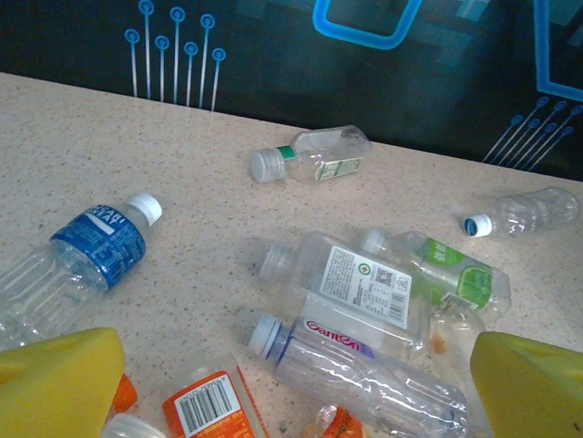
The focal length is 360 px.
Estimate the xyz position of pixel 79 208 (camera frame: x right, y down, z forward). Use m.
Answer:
(-0.220, -0.010, 0.365)

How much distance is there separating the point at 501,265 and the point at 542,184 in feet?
0.93

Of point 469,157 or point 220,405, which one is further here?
point 469,157

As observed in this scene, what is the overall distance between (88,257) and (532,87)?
2.136 feet

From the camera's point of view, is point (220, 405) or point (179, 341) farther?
point (179, 341)

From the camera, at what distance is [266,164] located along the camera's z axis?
0.42 meters

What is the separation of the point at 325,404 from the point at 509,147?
58.8cm

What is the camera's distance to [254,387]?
0.30 metres

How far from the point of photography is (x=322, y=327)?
11.59 inches

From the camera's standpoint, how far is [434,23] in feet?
1.54

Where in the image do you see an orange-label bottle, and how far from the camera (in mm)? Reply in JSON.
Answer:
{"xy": [214, 406], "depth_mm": 225}

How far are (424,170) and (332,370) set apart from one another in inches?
16.00

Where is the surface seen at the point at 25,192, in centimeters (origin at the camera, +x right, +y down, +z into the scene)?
(-27.3, -2.6, 36.0)

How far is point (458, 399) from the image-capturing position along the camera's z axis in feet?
0.94

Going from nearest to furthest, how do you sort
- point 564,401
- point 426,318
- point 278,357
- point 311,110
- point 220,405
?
1. point 564,401
2. point 220,405
3. point 278,357
4. point 426,318
5. point 311,110

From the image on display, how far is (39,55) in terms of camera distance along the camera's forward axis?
0.46m

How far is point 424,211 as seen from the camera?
0.51 m

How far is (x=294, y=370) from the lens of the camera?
0.28m
